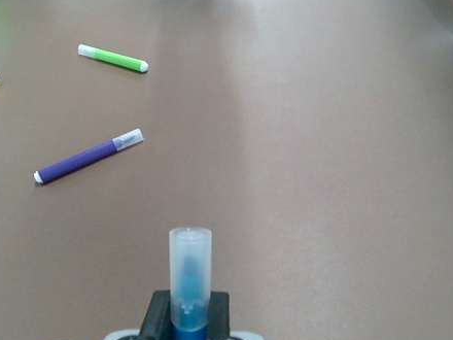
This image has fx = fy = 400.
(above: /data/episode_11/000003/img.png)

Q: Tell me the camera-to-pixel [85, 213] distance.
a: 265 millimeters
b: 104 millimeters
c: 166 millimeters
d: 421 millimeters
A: d
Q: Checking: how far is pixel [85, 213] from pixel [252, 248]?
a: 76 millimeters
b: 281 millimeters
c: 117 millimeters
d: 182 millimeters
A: d
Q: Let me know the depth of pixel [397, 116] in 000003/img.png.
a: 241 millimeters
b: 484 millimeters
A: b
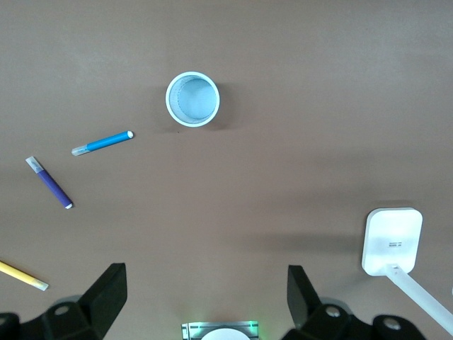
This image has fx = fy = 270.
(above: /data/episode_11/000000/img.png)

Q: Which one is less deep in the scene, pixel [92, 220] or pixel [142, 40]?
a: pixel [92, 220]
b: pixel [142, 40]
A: b
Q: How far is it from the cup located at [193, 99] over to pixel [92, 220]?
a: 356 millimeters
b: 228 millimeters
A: a
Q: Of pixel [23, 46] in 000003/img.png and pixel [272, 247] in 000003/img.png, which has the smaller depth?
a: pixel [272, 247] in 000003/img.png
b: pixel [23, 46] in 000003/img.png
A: a
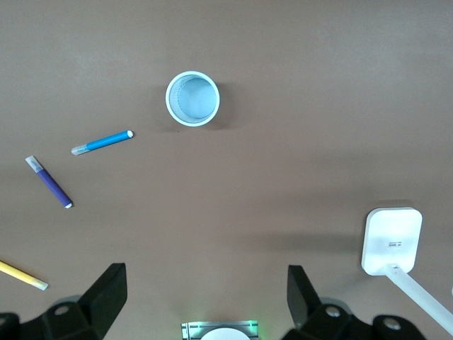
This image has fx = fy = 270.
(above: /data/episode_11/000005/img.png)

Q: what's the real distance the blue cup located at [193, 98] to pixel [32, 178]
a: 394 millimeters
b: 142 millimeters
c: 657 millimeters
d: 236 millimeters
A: a
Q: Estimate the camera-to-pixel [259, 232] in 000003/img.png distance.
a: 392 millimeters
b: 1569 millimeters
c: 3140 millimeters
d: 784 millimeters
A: a
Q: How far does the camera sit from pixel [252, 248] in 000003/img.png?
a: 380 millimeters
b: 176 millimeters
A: a
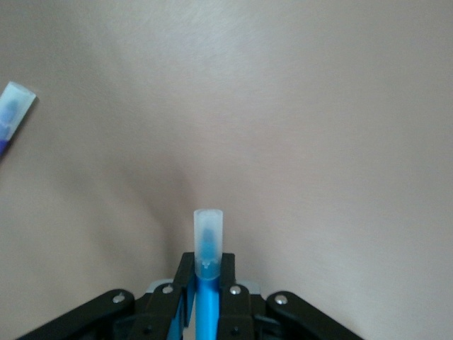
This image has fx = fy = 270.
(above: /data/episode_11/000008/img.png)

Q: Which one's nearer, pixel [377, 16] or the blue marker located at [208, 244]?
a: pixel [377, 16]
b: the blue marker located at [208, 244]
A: b
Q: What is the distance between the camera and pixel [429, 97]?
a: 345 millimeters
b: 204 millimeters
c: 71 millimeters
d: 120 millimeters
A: b
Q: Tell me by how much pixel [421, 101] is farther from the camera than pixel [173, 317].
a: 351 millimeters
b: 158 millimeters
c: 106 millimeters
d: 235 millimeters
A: c
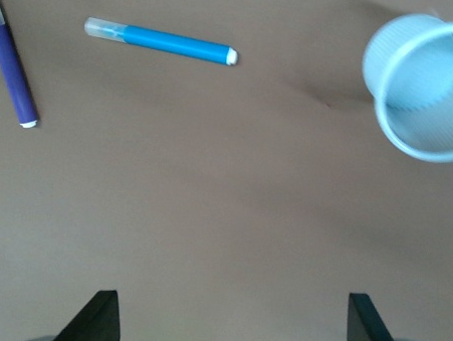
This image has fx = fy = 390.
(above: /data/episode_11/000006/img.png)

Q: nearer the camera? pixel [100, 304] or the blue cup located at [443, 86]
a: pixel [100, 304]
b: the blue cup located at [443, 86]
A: a
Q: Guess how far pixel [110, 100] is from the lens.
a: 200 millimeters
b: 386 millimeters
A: b
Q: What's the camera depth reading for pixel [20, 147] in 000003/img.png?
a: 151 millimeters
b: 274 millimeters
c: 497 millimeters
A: c
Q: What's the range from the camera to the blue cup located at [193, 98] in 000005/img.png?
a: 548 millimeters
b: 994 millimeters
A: a
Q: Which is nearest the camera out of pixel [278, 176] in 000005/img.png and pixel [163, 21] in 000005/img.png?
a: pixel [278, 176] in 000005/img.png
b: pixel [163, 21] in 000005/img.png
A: b
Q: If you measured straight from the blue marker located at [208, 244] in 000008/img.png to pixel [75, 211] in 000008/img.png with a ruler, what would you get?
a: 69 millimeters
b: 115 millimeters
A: b
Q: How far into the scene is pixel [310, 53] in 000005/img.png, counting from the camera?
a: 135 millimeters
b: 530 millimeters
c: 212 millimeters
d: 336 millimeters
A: b
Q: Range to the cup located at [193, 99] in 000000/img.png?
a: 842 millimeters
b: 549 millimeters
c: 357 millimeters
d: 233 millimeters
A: b
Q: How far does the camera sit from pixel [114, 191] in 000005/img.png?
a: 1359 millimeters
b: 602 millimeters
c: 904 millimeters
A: b
